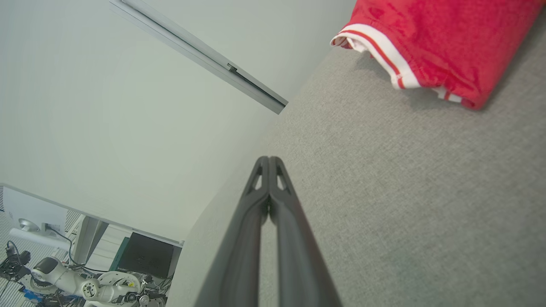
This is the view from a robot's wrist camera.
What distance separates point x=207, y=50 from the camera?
approximately 66.3 cm
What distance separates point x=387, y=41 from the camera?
approximately 16.8 cm
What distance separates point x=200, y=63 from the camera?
approximately 68.1 cm
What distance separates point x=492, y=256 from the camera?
approximately 10.9 cm
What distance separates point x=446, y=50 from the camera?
approximately 14.2 cm
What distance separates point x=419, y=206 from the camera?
approximately 14.7 cm
